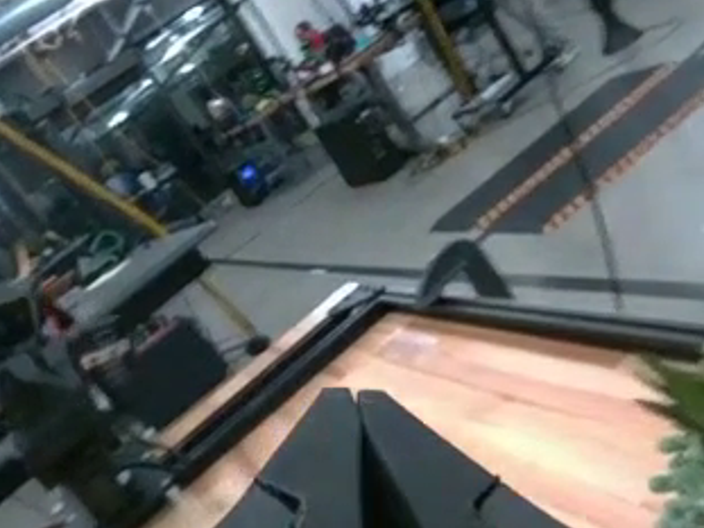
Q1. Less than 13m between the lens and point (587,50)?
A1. Yes

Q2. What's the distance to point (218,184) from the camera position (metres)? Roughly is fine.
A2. Estimated at 6.0m.

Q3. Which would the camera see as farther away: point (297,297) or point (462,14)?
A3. That's point (462,14).

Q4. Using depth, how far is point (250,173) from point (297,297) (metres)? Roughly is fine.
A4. About 2.2m apart.

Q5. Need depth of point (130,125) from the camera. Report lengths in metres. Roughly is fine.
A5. Close to 5.6m.

